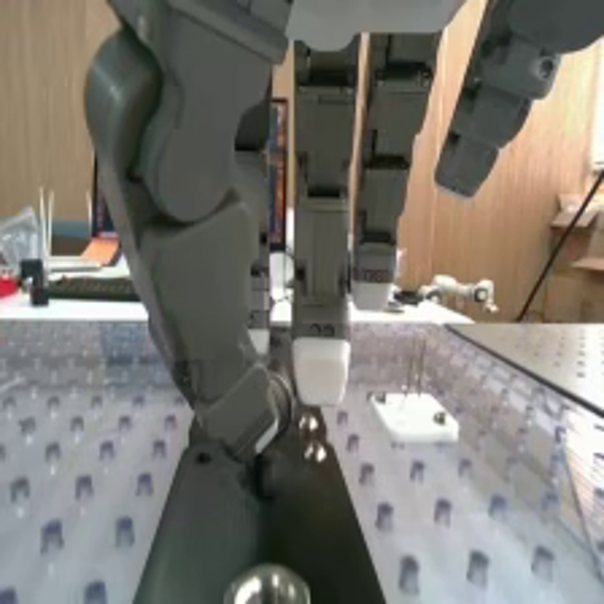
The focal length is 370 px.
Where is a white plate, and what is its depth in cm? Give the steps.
Position in the image: (416, 416)
Opposite edges: (378, 417), (451, 417)
Apparent size = 451 - 378 = 73 px
Physical size ≈ 4.0 cm
Distance = focal length * physical size / apparent size = 370 * 4.0 / 73 = 20.3 cm
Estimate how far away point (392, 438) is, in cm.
19.0
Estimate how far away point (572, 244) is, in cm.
279.8
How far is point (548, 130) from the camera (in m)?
2.83
